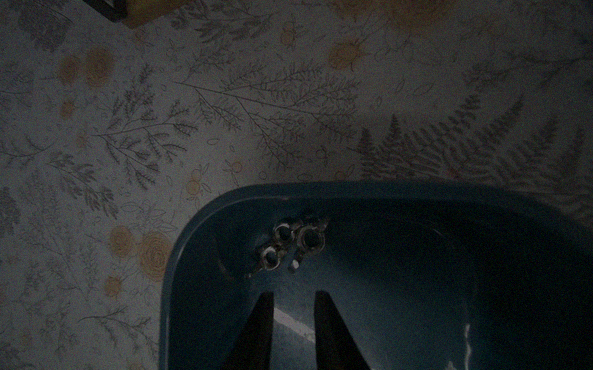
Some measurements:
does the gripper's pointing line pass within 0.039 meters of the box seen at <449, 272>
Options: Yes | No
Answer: No
